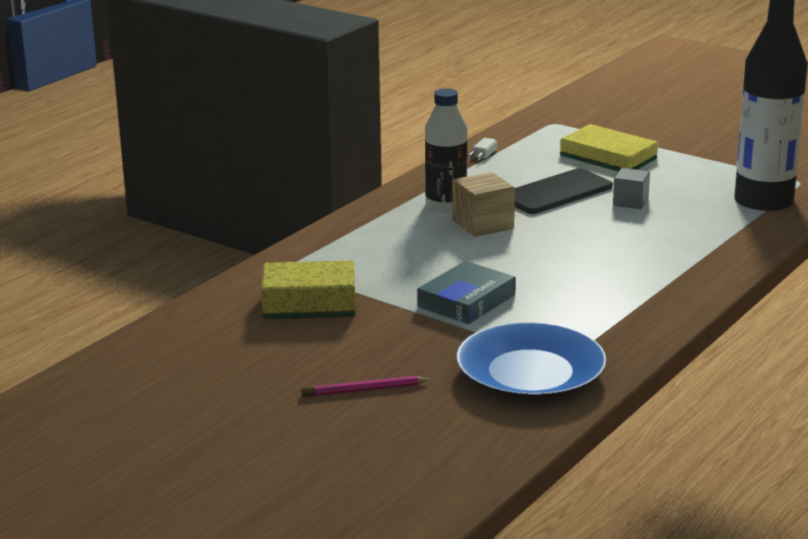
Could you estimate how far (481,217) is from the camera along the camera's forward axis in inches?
78.60

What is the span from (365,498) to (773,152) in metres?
0.818

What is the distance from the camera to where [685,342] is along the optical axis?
175.3cm

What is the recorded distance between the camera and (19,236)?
11.792 ft

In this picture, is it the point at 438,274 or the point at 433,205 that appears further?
the point at 433,205

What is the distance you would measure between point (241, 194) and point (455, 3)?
1936 millimetres

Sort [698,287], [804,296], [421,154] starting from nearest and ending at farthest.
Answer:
1. [698,287]
2. [804,296]
3. [421,154]

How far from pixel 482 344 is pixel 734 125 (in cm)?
78.8

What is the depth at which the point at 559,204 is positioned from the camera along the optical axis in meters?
2.085

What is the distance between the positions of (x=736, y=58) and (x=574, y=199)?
66.0cm

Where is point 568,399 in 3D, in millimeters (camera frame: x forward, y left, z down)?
(1646, -167, 132)

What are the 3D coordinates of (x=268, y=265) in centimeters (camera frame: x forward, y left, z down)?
(184.7, 15.4, -0.4)

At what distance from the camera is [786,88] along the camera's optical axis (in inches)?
78.57

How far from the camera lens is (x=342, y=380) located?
66.45 inches

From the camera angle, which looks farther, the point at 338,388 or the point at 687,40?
the point at 687,40

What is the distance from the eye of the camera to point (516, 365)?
1.703 meters

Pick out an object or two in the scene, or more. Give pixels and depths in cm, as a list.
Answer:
- plug (484, 148): 223.1 cm
- plate (531, 358): 171.6 cm

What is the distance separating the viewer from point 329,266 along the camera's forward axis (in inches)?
72.57
